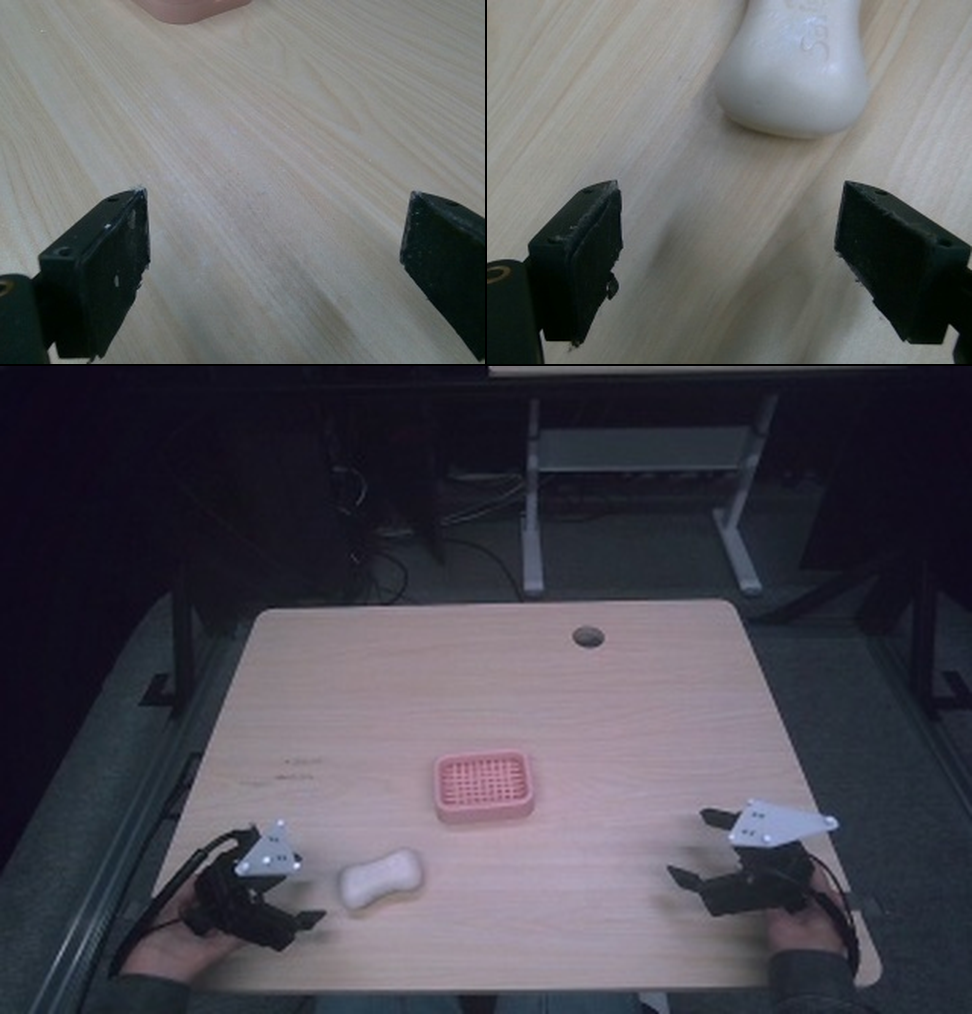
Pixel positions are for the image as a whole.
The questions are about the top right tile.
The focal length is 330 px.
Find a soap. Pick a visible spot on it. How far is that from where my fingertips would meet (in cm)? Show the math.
Where the fingertips would meet: at (728, 203), depth ≈ 11.4 cm
Soap: at (795, 64), depth ≈ 10.3 cm
Forward = object depth − fingertip depth = 10.3 − 11.4 = -1.1 cm
Right of the fingertips ≈ 2.0 cm
Down from the fingertips ≈ -4.4 cm
Total distance = √(forward² + right² + down²) = √((-1.1)² + 2.0² + (-4.4)²) = 5.0 cm
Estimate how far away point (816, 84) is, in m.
0.102
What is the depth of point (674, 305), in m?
0.122
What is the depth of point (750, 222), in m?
0.125
